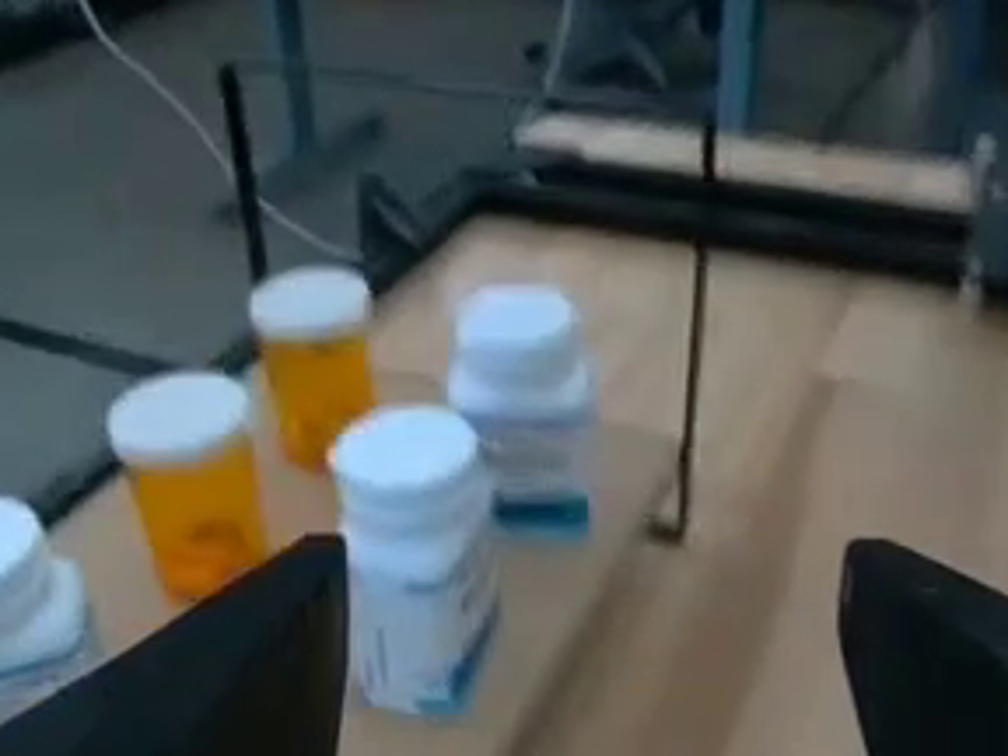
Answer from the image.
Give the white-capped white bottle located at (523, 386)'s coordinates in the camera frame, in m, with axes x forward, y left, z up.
(0.366, -0.004, 0.005)
